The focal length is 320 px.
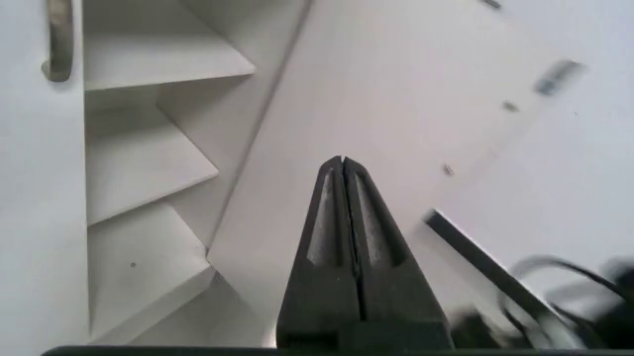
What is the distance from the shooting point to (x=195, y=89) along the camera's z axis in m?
0.43

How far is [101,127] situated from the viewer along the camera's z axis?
40.7 centimetres
